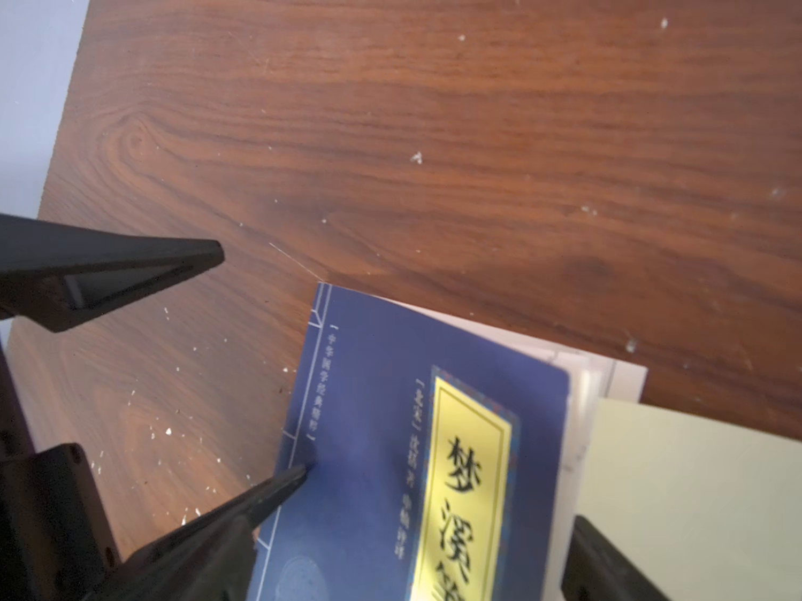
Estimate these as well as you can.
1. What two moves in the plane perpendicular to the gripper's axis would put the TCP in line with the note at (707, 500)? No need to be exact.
right 0.09 metres, then up 0.00 metres
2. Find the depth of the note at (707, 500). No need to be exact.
0.10 metres
